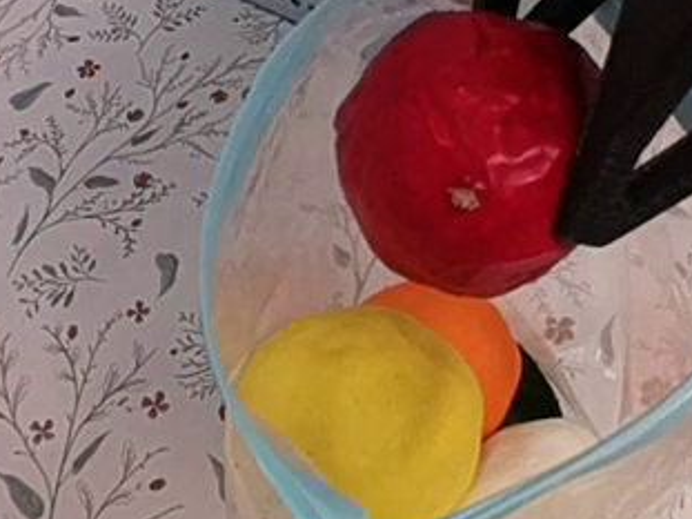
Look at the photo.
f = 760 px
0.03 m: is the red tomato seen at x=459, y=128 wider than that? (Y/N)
Y
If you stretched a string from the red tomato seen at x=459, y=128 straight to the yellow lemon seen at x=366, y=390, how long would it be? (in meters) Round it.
0.08
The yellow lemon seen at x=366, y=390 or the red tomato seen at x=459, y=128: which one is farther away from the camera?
yellow lemon
